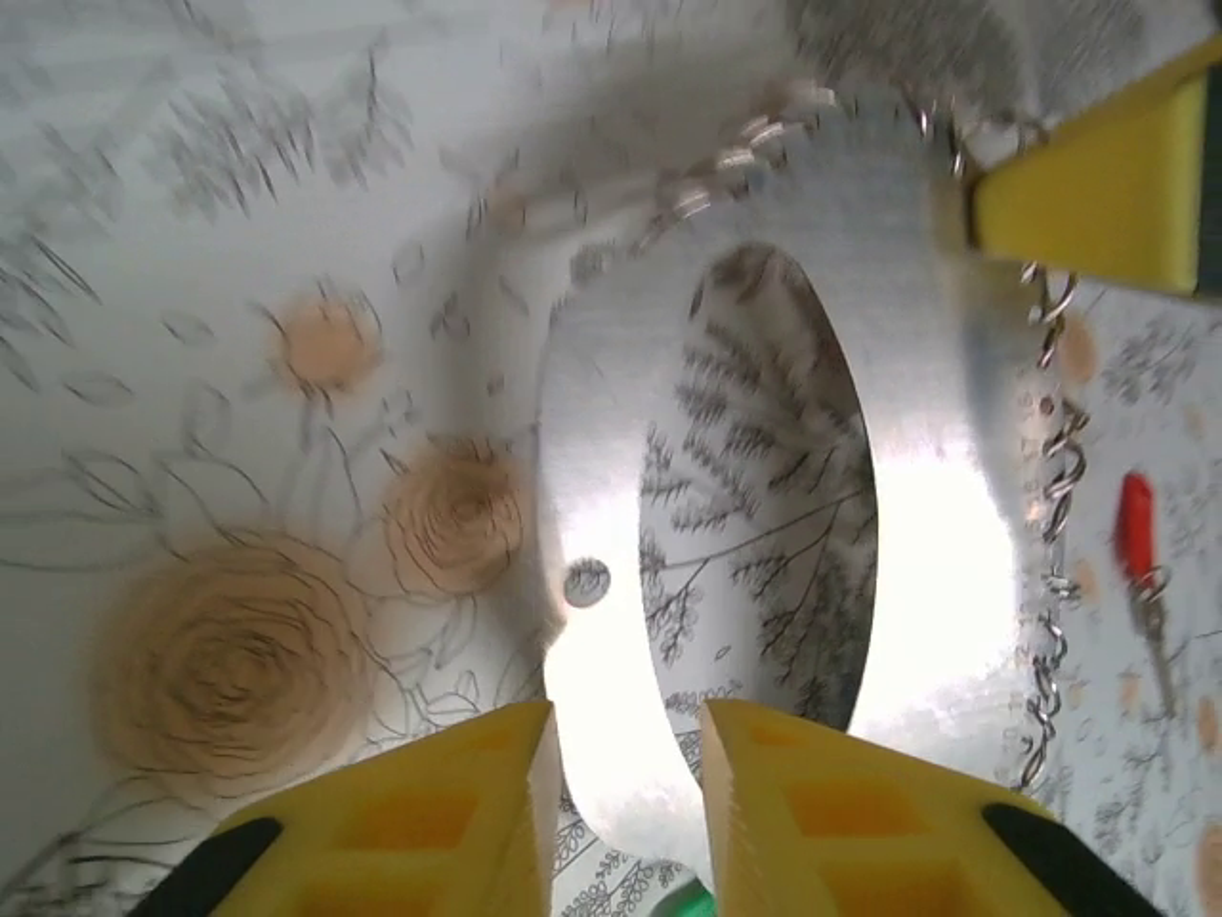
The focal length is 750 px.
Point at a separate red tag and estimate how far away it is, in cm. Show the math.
Location: (1135, 520)
Edges: (1135, 472), (1135, 581)
Size in the image = 581 - 472 = 109 px
Actual size ~ 4.4 cm
Distance from the camera = focal length * actual size / size in the image = 750 * 4.4 / 109 = 30.3 cm
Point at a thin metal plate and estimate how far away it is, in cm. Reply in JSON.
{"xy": [863, 209], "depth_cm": 15.4}
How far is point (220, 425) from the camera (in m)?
0.12
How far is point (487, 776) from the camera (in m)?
0.07
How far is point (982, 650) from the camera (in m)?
0.19
